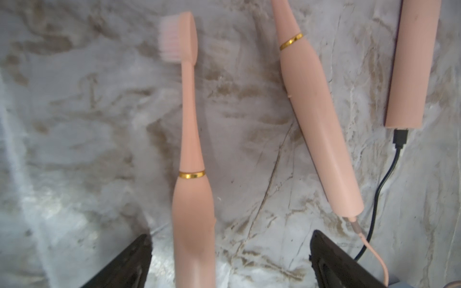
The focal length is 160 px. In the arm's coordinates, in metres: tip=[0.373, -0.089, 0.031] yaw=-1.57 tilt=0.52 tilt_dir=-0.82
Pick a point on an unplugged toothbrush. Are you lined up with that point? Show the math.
Unplugged toothbrush: pixel (192, 209)
Where the gripper would land: (217, 224)
Gap right in the picture ≈ -0.020 m
Gap up in the picture ≈ 0.023 m
Picture right, in the arm's axes = (cos(yaw), sin(yaw)) = (cos(-1.57), sin(-1.57)) = (0.001, -1.000)
Picture up, in the arm's axes = (-sin(yaw), cos(yaw)) = (1.000, 0.001)
Move = gap right × picture right + gap up × picture up = -0.020 × (0.001, -1.000) + 0.023 × (1.000, 0.001) = (0.023, 0.020) m
Target = tip + move = (0.373, -0.089) + (0.023, 0.020) = (0.396, -0.069) m
Distance to move = √(0.023² + 0.020²) = 0.030 m
Lined up (within 0.02 m)? 0.030 ≥ 0.02, so no
